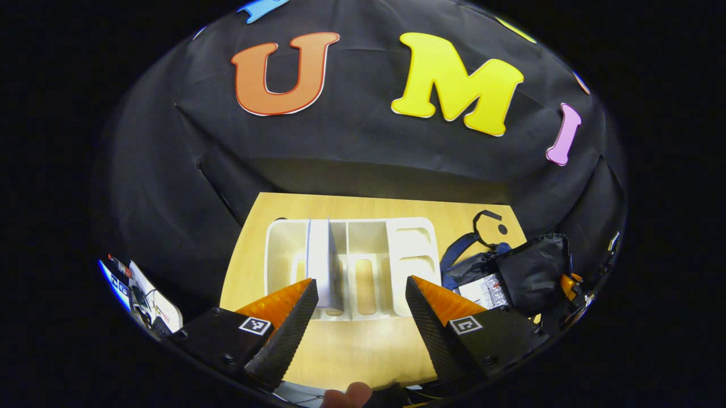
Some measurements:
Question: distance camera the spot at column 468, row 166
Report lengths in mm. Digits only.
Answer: 497

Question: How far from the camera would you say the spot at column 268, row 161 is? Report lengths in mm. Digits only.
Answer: 513

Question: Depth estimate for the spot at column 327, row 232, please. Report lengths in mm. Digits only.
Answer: 284

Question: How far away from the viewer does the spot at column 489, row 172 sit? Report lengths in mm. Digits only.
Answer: 500

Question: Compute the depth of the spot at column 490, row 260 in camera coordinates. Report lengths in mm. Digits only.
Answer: 423

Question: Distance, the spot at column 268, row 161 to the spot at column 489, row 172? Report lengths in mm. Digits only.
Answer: 747

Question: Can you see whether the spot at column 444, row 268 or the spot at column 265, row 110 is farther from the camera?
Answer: spot at column 444, row 268

